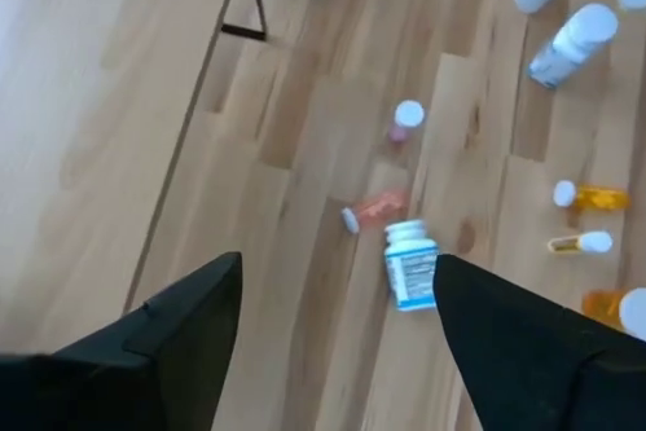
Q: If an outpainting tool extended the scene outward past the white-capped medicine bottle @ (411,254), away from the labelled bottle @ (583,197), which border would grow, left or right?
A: left
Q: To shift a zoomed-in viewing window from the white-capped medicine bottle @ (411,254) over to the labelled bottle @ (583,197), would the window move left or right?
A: right
